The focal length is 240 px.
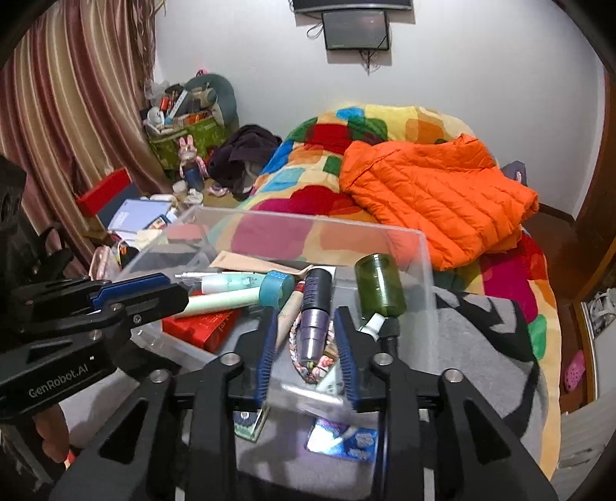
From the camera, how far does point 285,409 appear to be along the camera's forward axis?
15.5 cm

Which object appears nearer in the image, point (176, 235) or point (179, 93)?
point (176, 235)

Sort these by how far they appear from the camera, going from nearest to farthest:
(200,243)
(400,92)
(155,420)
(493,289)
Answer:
(155,420)
(200,243)
(493,289)
(400,92)

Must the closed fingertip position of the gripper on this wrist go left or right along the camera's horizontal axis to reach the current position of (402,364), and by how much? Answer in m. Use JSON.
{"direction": "right", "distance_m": 0.034}

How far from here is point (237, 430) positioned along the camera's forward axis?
13.5 centimetres

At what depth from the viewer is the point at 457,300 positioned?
0.20 m

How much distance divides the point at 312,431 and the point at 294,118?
5.931 feet

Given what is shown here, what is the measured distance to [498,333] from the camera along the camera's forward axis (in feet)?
0.53

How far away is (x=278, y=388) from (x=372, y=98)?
5.544ft

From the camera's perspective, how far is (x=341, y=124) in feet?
2.32

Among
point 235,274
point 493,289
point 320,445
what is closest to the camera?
point 320,445

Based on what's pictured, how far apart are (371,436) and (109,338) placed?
16.9cm

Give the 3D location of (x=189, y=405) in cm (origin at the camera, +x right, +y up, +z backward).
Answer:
(-3.8, -5.0, -6.2)

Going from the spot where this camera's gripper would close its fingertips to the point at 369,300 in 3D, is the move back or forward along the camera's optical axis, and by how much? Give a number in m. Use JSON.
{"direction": "forward", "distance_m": 0.069}

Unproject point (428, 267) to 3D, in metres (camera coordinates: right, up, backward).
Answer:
(0.096, -0.009, -0.164)

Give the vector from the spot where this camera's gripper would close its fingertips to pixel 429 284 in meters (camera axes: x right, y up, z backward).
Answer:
(0.088, 0.016, -0.021)

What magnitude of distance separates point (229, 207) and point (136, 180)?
3.871 ft

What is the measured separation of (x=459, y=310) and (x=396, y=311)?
0.244 feet

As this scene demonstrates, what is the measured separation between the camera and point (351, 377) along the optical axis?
7.3 centimetres

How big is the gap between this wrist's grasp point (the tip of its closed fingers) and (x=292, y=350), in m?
0.08

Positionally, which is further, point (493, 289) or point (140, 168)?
point (140, 168)

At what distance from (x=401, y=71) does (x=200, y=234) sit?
1.58 meters

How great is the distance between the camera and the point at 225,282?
0.22 metres

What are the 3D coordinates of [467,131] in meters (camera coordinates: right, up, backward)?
(0.598, 0.449, -0.617)

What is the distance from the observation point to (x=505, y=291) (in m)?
0.33

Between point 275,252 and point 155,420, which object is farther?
point 275,252

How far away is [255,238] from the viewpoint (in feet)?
0.86
